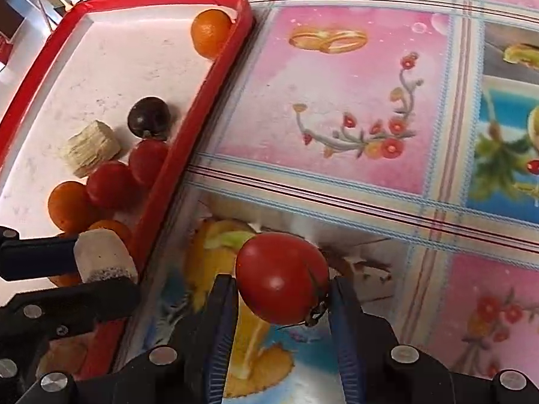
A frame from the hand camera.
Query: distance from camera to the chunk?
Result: 0.136 m
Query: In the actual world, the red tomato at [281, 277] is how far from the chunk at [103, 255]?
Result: 0.076 m
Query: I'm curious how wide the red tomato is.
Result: 0.031 m
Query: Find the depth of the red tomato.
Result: 0.110 m
